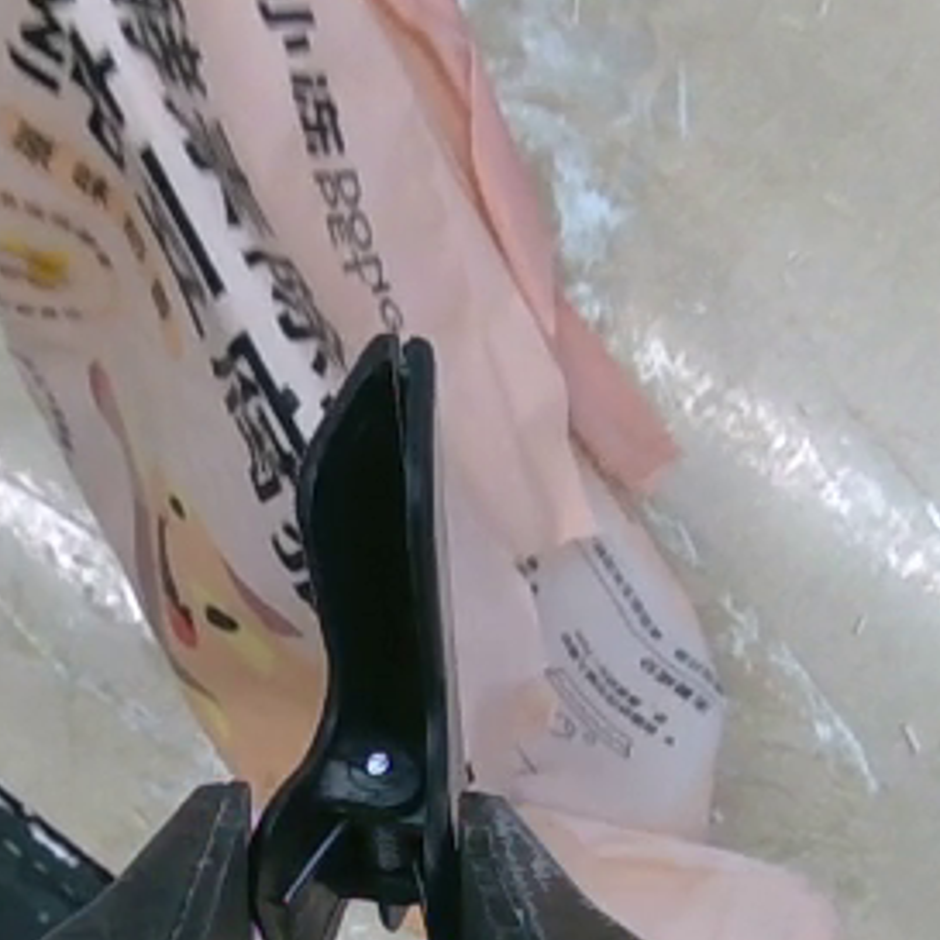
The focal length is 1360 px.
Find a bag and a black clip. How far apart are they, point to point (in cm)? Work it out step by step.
Bag: pixel (249, 163), depth ≈ 23.2 cm
Black clip: pixel (363, 824), depth ≈ 14.2 cm
Offset across the image ≈ 10.4 cm
Depth offset = 23.2 - 14.2 = 9.0 cm
Distance = √(offset across the image² + depth offset²) = √(10.4² + 9.0²) = 13.8 cm
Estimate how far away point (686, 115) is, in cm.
37.1
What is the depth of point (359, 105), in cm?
25.9
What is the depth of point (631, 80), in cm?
37.3
